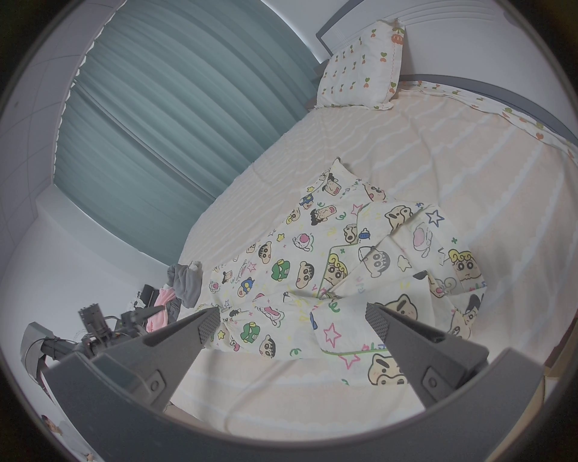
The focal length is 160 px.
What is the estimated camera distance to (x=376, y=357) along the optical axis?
12.2 centimetres

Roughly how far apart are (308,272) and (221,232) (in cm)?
60.0

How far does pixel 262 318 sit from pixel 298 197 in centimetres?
32.3

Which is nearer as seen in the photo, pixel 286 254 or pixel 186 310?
pixel 286 254

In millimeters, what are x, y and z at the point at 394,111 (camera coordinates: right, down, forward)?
(345, -389, 365)

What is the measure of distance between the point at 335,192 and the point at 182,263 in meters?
1.215

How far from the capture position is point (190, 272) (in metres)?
0.612

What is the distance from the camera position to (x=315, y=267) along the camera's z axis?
27.5cm

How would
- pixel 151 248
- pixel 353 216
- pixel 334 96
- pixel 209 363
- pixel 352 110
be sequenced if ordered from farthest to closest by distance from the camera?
pixel 151 248 → pixel 334 96 → pixel 352 110 → pixel 209 363 → pixel 353 216

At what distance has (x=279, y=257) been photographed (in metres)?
0.348

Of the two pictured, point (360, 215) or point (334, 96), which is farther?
point (334, 96)

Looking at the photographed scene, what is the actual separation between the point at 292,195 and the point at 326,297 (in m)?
0.322

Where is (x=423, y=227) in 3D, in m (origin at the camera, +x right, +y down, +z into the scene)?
(0.195, -0.006, 0.182)

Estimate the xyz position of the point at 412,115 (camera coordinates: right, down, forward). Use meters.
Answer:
(0.350, -0.328, 0.300)

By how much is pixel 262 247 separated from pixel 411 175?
36.8 cm

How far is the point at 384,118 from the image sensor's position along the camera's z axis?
1.237 ft

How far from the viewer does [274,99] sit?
1.115 meters

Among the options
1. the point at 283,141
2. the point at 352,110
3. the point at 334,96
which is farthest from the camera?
the point at 283,141

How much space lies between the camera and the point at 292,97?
1.158 m

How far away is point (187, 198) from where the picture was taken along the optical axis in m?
1.559

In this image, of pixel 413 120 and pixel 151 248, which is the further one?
pixel 151 248

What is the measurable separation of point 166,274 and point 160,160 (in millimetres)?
1792

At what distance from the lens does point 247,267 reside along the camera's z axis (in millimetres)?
408
